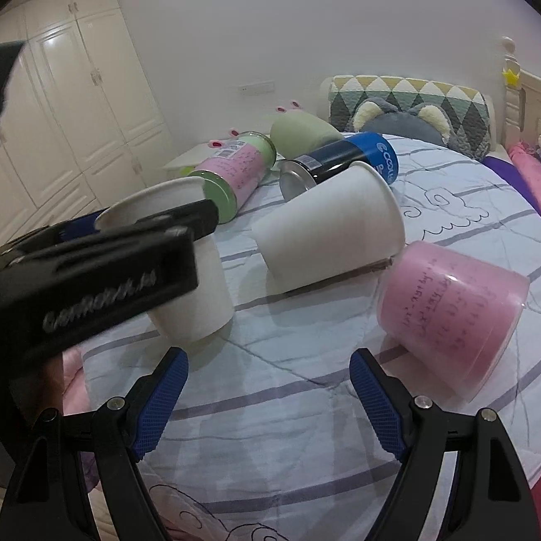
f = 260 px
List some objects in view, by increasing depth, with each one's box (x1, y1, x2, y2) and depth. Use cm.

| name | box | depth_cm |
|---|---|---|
| pink plastic cup | [378, 241, 529, 401] | 8.4 |
| black and blue can | [280, 132, 399, 201] | 20.0 |
| pink and green can | [191, 132, 276, 223] | 23.7 |
| gray plush pillow | [360, 112, 446, 147] | 63.9 |

